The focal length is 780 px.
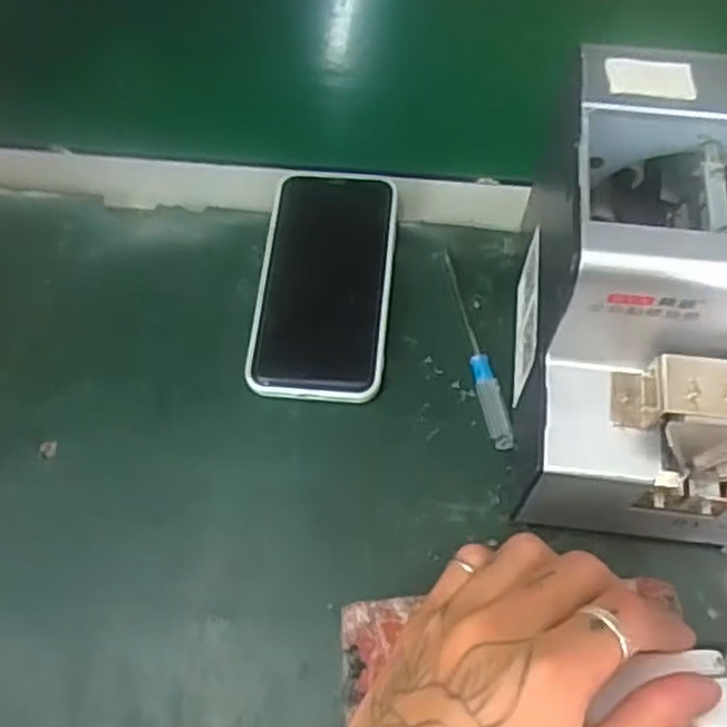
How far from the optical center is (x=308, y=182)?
0.470 m

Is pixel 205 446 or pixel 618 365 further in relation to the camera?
pixel 205 446

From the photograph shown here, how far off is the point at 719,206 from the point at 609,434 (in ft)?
0.341

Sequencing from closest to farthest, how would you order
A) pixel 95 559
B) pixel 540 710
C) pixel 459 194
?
pixel 540 710 → pixel 95 559 → pixel 459 194

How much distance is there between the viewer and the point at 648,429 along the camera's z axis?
32.6cm

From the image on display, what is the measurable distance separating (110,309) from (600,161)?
278 mm

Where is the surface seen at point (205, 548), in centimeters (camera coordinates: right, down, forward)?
(-8.0, 9.3, 39.2)

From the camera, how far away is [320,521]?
397 millimetres

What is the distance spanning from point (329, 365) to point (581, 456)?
0.154 meters

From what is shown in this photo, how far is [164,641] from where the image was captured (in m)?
0.370

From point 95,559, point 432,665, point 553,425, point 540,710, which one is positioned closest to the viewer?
point 540,710

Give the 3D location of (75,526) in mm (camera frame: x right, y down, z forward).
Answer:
(-146, 83, 394)

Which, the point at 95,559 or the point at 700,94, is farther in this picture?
the point at 95,559

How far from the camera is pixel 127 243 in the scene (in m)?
0.465

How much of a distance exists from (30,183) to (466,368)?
297 millimetres

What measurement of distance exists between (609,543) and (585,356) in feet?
0.319

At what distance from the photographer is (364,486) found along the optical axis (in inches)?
15.97

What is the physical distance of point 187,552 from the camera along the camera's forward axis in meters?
0.391

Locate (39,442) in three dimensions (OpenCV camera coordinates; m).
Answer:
(-0.174, 0.042, 0.417)

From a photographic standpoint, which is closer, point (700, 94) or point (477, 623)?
point (477, 623)

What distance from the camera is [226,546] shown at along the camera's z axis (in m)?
0.392

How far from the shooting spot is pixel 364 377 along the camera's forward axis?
1.390ft

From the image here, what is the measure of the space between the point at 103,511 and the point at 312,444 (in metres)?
0.113
